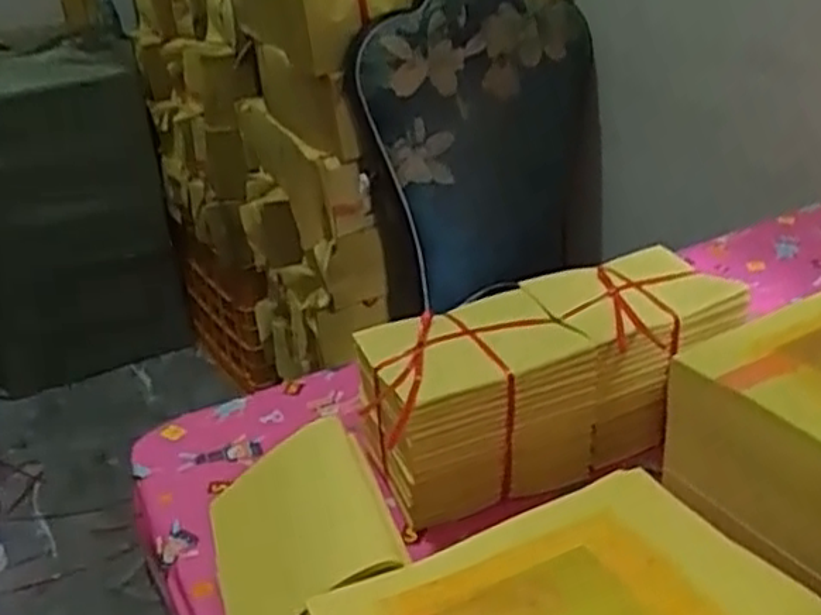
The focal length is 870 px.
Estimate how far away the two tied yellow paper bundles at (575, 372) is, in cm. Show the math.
Edge pixels: (363, 423), (748, 302)
True size: about 34.3 cm
Size in the image = sqrt((748 - 363)^2 + (423 - 302)^2) = 404 px
Distance from the camera = focal length * true size / size in the image = 870 * 34.3 / 404 = 73.9 cm
